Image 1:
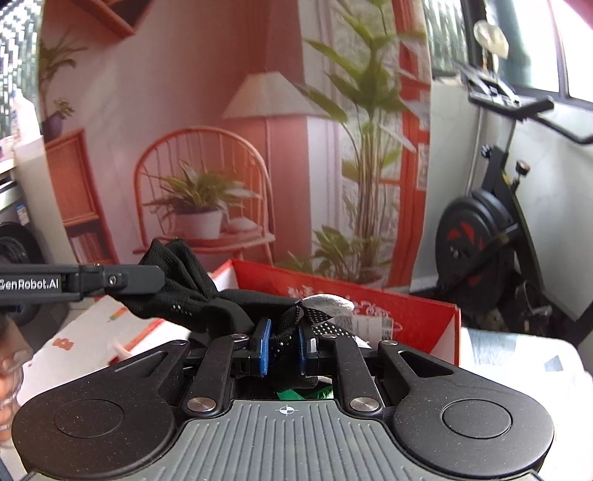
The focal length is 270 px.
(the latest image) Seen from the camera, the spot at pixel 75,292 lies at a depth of eleven centimetres.
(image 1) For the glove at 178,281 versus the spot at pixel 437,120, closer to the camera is the glove at 178,281.
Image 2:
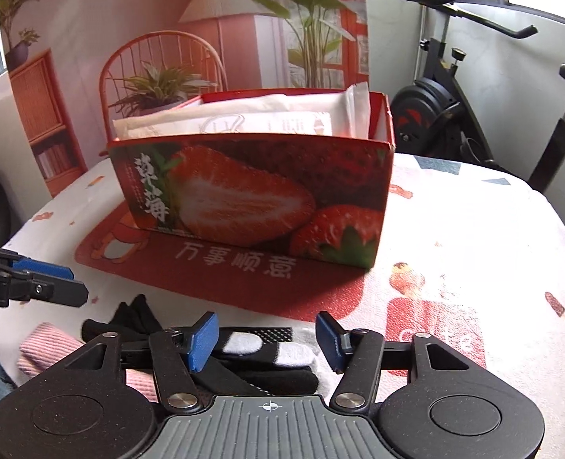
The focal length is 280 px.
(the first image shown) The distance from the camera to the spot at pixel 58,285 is ten centimetres.
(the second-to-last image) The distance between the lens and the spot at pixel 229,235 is eighty-three centimetres.
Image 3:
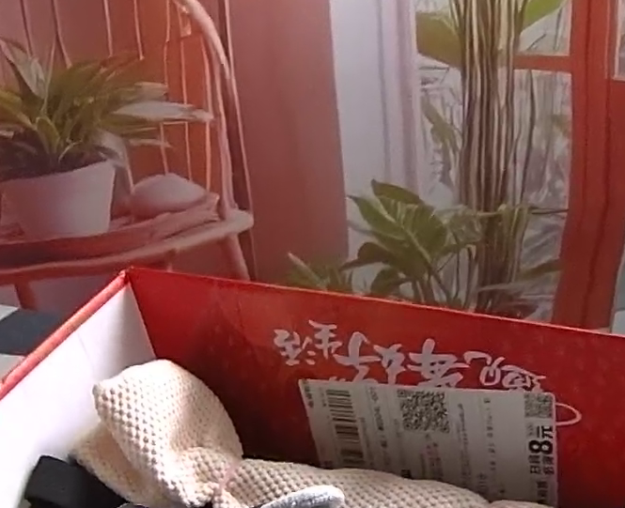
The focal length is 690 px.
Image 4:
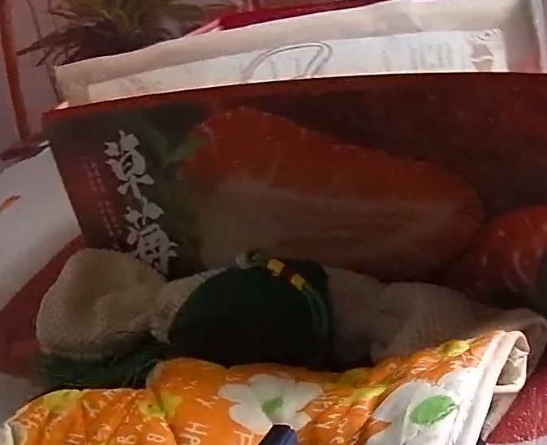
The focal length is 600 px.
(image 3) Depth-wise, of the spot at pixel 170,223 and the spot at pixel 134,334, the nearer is the spot at pixel 134,334.
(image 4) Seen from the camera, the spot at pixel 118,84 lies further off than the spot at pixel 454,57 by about eight centimetres.
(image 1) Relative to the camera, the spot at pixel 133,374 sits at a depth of seven centimetres.
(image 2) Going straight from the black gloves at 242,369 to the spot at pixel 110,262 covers twenty-three centimetres.
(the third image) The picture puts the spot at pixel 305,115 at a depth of seventy-nine centimetres.
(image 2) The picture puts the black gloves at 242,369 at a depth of eighteen centimetres.
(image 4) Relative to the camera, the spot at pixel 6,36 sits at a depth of eighty-seven centimetres.
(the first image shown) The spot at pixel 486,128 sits ninety-three centimetres from the camera.
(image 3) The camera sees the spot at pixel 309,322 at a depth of thirty-four centimetres.
